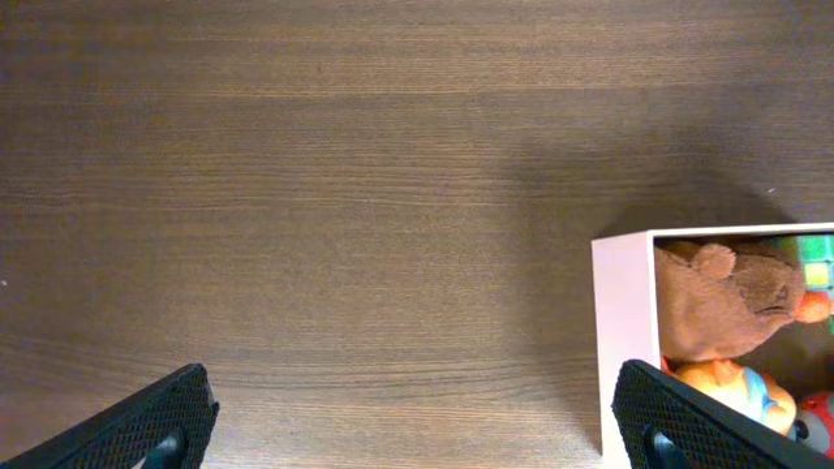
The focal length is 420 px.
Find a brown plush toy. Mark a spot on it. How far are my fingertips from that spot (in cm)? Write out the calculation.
Where the fingertips would meet: at (415, 385), depth ≈ 9.5 cm
Brown plush toy: at (731, 291), depth ≈ 27.9 cm
Forward = object depth - fingertip depth = 27.9 - 9.5 = 18.4 cm
Right of the fingertips ≈ 20.9 cm
Down from the fingertips ≈ 0.3 cm
Total distance = √(forward² + right² + down²) = √(18.4² + 20.9² + 0.3²) = 27.8 cm
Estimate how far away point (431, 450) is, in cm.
36.2
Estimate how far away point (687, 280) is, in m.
0.282
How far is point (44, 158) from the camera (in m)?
0.410
